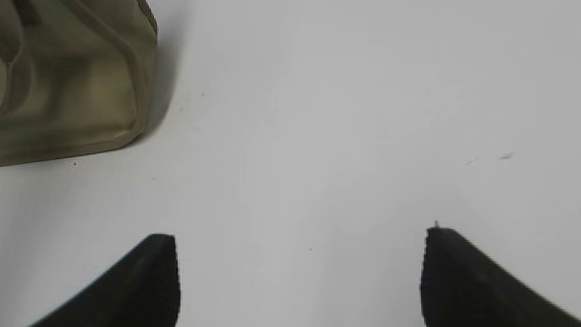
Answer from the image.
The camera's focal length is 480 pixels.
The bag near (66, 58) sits 35.3 centimeters from the gripper's fingertips.
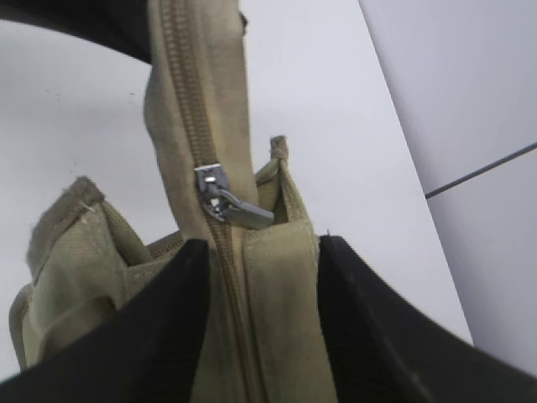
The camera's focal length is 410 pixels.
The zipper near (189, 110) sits 5.2 centimeters from the gripper's fingertips.
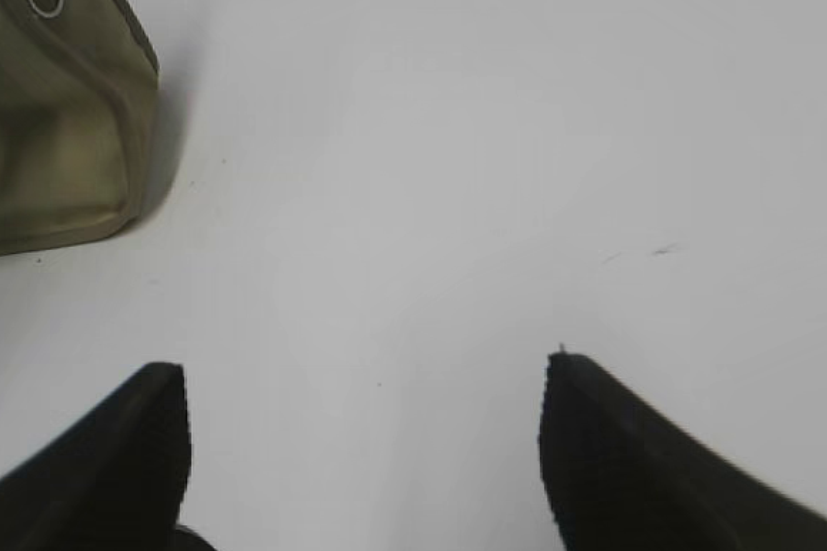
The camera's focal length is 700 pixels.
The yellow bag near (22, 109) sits 35.3 centimeters from the gripper's fingertips.
